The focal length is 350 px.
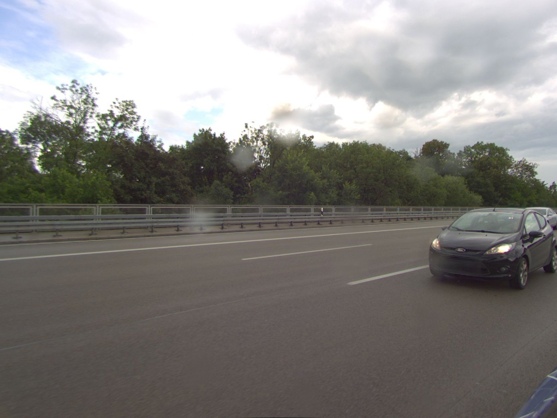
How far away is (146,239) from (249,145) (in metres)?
23.1

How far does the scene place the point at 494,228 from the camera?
8.34 meters

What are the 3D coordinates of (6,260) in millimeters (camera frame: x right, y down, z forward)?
(-6954, 1264, 8919)

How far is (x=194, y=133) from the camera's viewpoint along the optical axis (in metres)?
51.7

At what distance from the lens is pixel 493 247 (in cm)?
634

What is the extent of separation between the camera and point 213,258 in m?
9.45

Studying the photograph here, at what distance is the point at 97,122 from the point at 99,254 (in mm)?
23153

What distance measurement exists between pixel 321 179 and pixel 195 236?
21.6m

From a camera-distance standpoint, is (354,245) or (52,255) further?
(354,245)

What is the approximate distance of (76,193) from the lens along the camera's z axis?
2198cm

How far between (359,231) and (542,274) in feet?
40.0

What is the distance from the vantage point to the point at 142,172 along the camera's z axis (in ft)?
80.3

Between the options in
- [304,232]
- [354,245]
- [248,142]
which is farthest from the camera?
[248,142]

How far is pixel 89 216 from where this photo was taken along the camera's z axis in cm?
1524

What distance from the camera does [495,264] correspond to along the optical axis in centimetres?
626

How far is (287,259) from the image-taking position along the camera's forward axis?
366 inches

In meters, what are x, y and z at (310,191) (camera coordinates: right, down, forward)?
(2.84, -1.52, 30.40)

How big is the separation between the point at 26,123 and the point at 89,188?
47147 millimetres

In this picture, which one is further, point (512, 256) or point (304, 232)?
point (304, 232)

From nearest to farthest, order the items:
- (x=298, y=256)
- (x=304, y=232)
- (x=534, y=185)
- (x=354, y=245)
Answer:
(x=298, y=256) < (x=354, y=245) < (x=304, y=232) < (x=534, y=185)

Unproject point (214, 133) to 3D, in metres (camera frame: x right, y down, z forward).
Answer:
(-9.11, -10.36, 49.22)

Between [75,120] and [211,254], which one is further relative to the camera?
[75,120]

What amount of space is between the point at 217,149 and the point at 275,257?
38.7 metres
